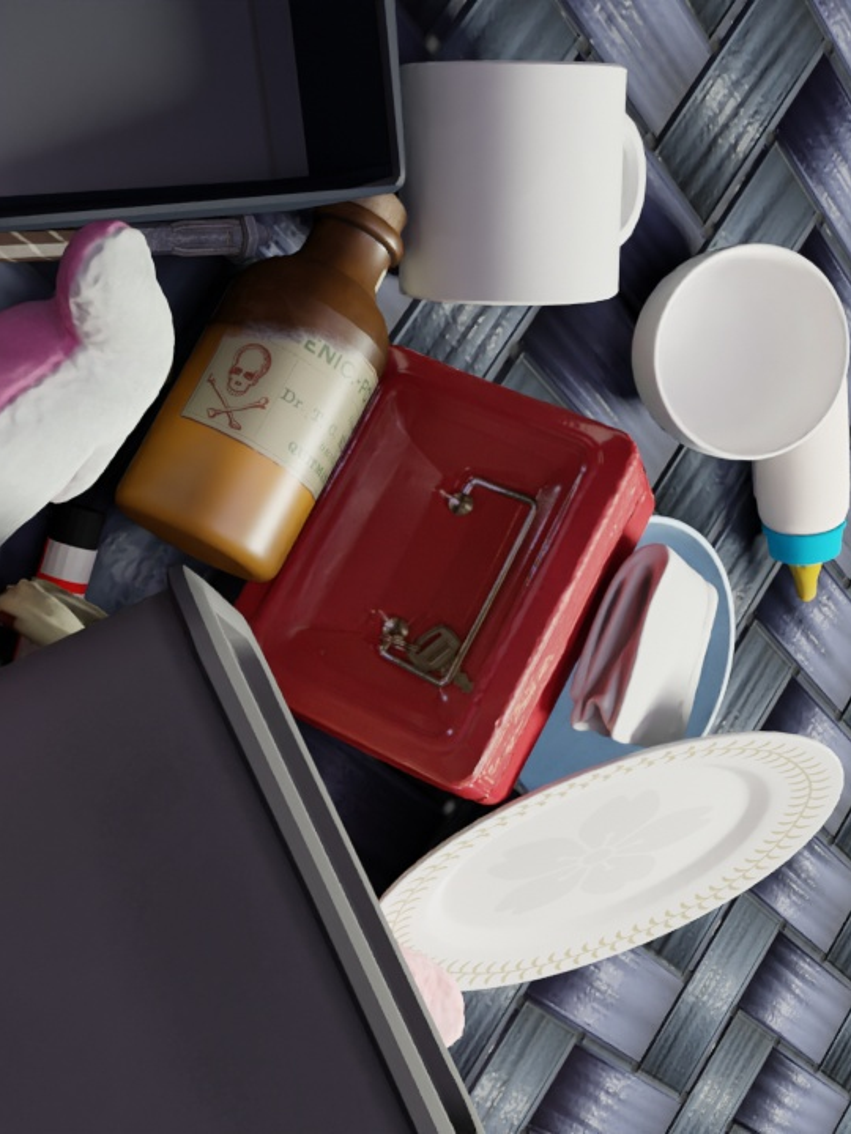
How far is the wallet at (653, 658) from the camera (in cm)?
62.1
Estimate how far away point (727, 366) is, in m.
0.687
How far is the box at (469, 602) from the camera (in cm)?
58.1
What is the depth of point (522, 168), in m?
0.556
